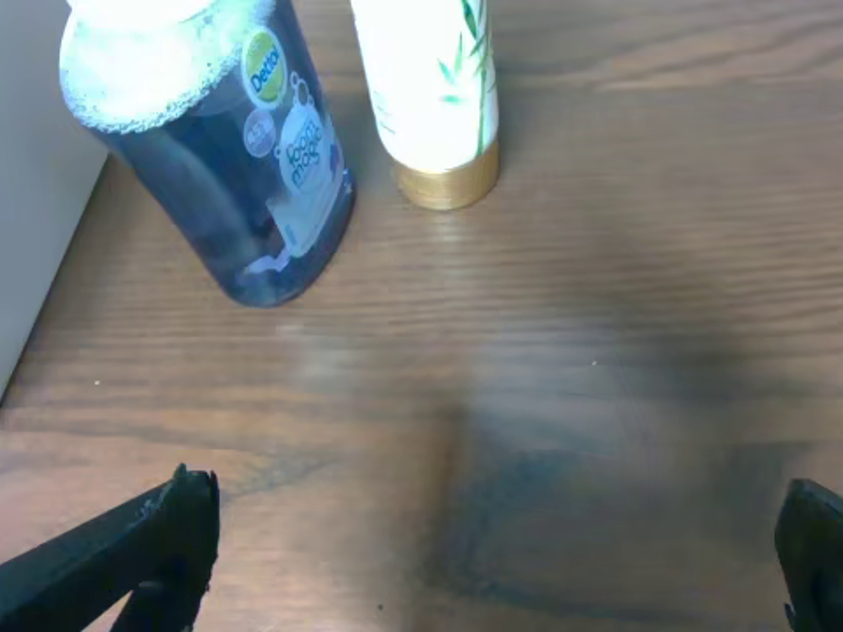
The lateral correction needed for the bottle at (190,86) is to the left.
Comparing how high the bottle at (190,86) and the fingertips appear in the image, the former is higher.
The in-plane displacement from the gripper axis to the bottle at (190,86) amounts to 82 mm left and 64 mm up.
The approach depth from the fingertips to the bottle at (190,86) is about 90 mm.
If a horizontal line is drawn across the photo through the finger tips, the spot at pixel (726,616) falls below it.
